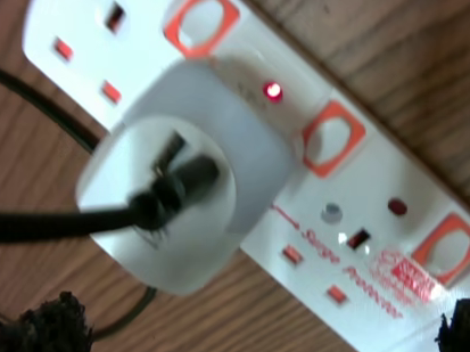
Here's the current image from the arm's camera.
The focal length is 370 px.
Should you shift left or right to be lined up with the socket strip?
Right
How far must the jaws travel forward to reach the level of the socket strip, in inches?
Roughly 1.3 in
